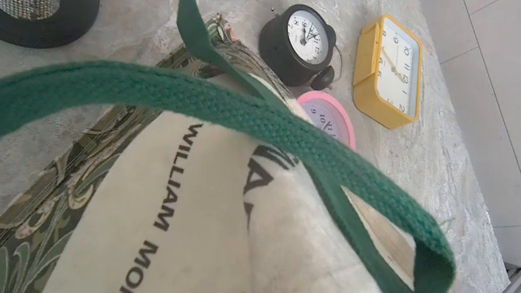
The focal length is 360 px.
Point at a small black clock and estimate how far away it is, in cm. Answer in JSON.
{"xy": [298, 37], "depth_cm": 43.9}
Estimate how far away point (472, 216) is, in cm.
61.8
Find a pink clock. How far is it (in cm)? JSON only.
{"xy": [319, 102], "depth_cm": 44.7}
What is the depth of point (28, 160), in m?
0.290
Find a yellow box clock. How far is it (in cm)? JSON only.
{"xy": [387, 71], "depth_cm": 52.2}
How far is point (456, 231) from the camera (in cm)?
58.2
